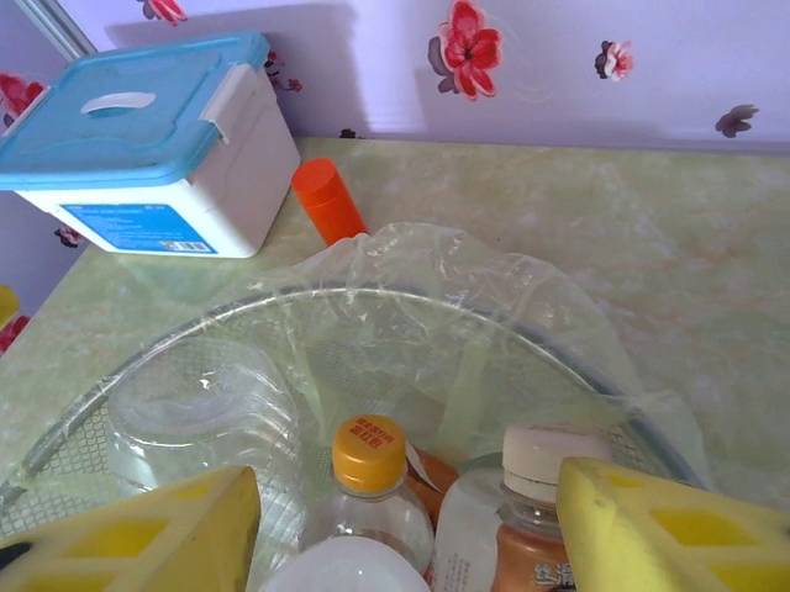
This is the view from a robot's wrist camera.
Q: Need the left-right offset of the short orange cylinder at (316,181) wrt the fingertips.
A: left: 0.087 meters
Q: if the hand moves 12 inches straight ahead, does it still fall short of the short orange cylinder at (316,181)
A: yes
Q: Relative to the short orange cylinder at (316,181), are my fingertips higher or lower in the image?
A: lower
